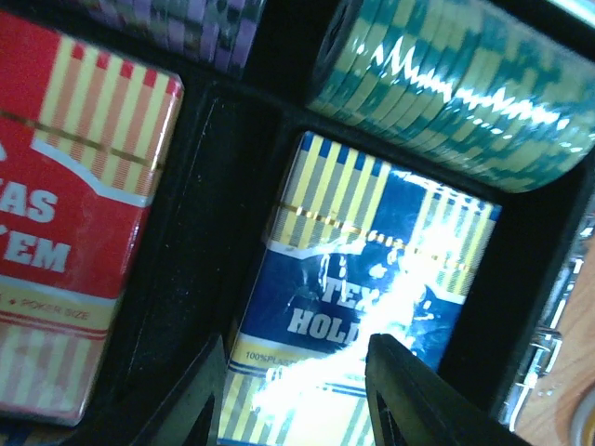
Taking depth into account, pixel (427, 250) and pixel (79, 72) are 3.8 in apart.
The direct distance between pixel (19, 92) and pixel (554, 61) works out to 4.7 in.
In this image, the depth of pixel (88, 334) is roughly 3.5 in.
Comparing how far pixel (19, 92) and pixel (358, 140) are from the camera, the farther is pixel (358, 140).
